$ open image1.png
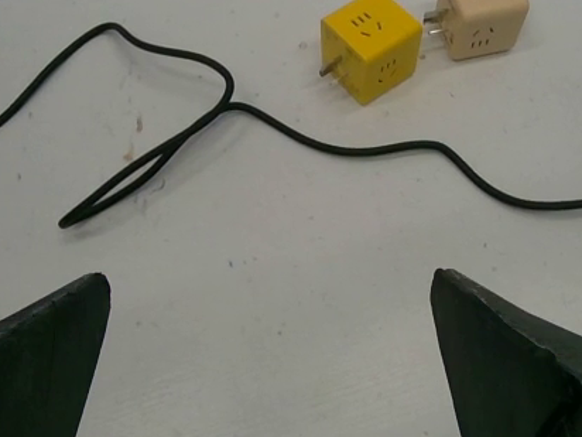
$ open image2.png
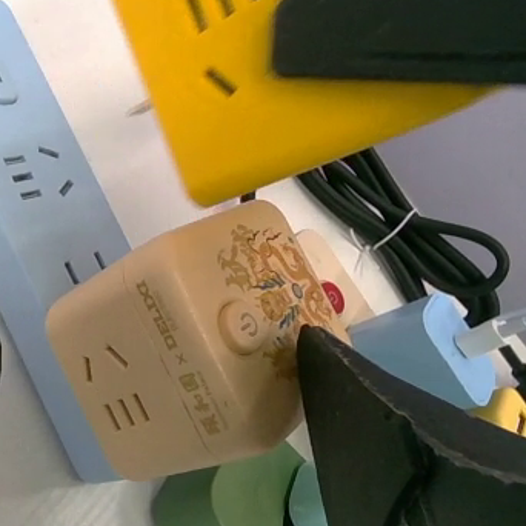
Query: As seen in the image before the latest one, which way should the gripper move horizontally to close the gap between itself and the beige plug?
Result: right
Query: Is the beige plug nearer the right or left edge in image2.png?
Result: left
